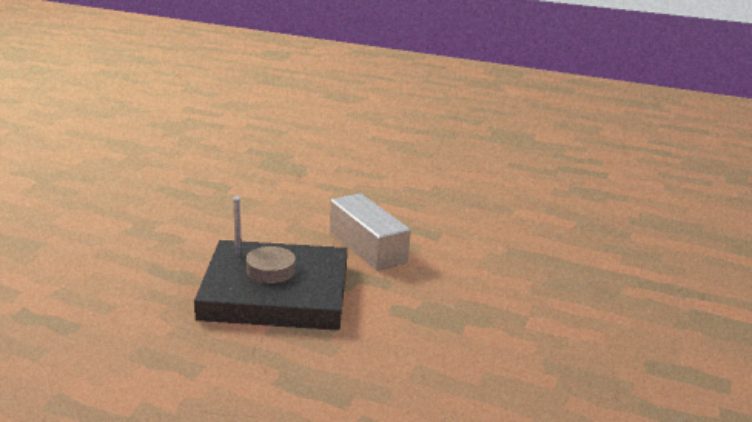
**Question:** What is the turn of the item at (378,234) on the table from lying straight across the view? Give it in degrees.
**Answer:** 57 deg

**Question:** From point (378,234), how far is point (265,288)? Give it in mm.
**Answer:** 76 mm

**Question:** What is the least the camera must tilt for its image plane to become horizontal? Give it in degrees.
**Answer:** 64 deg

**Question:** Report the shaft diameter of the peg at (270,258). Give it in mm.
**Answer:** 27 mm

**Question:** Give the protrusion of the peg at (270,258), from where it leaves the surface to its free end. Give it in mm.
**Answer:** 8 mm

